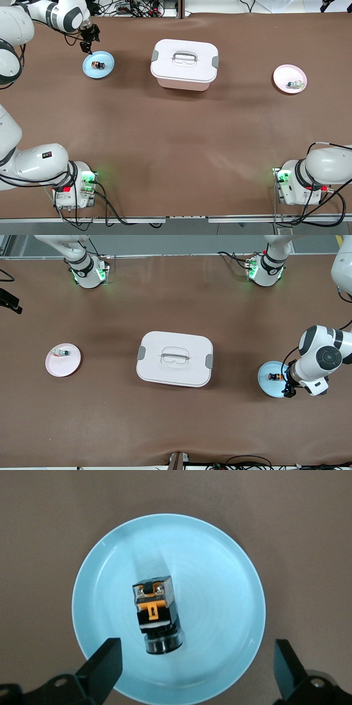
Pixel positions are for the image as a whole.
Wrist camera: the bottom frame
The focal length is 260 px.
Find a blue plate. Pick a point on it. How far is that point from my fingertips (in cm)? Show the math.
Where the fingertips would meet: at (198, 653), depth ~ 16.4 cm
Blue plate: at (219, 566), depth ~ 25.5 cm
Ahead = object depth - fingertip depth = 25.5 - 16.4 = 9.1 cm
Right of the fingertips ~ 1.5 cm
Down from the fingertips ~ -5.1 cm
Distance = sqrt(ahead**2 + right**2 + down**2) = sqrt(9.1**2 + 1.5**2 + (-5.1)**2) = 10.5 cm
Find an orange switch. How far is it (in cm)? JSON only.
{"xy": [155, 614], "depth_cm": 22.7}
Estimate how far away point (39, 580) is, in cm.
26.8
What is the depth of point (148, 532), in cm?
25.4
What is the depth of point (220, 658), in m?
0.258
